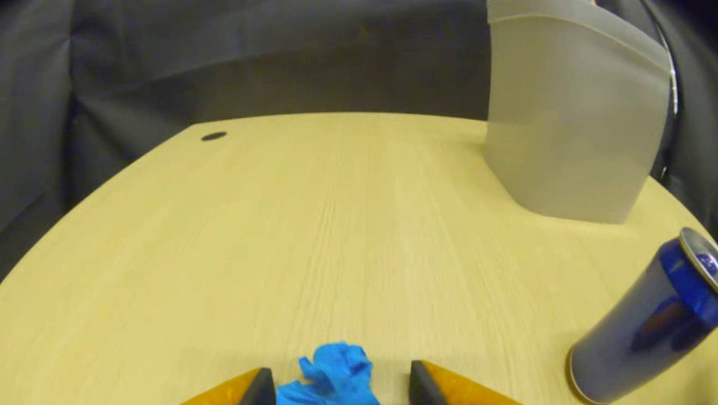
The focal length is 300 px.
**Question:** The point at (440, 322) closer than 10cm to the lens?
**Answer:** No.

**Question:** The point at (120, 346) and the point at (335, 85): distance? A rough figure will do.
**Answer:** Roughly 73cm.

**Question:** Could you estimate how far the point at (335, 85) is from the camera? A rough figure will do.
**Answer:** The camera is 70cm from the point at (335, 85).

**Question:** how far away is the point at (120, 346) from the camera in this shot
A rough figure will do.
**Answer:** Somewhere near 16cm.

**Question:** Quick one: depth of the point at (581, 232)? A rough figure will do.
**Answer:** The camera is 30cm from the point at (581, 232).

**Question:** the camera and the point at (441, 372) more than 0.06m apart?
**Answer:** Yes.

